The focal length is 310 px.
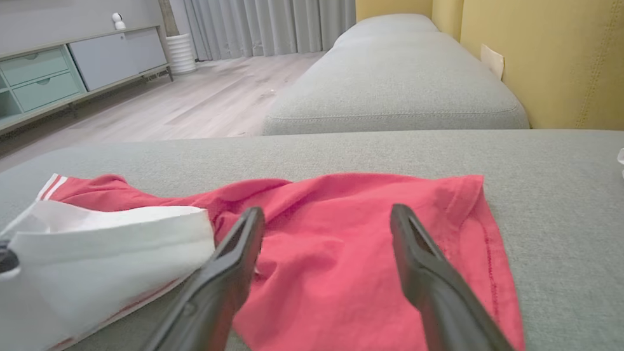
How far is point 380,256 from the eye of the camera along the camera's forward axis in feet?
0.60

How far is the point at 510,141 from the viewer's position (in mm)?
363

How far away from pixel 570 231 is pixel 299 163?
25.0 cm

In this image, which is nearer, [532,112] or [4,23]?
[532,112]

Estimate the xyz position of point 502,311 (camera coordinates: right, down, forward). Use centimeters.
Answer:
(10.5, 7.5, 16.3)

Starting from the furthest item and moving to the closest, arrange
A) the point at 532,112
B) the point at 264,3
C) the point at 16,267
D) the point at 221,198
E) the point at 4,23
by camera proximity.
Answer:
the point at 264,3 > the point at 4,23 > the point at 532,112 > the point at 221,198 > the point at 16,267

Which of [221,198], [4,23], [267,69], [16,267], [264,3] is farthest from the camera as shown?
[264,3]

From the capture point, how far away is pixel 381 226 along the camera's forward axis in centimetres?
20.5

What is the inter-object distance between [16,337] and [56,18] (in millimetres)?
2995

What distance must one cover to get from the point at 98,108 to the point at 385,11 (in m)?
2.38

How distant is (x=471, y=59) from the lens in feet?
2.88

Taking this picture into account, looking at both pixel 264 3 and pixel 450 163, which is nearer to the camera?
pixel 450 163

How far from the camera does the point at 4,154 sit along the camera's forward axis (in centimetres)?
175.4

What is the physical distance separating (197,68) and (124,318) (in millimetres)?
3764

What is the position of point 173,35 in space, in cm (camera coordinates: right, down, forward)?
(-142.3, -144.0, 330.1)

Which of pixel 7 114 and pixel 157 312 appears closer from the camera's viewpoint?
pixel 157 312

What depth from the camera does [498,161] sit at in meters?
0.32

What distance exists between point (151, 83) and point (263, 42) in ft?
4.61

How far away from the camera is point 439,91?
634 mm

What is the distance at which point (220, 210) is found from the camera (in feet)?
0.77

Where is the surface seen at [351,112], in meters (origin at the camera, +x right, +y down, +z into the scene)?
(0.080, -0.127, 0.636)

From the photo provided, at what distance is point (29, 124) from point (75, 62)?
56.9cm

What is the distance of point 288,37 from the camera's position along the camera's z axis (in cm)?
371.8
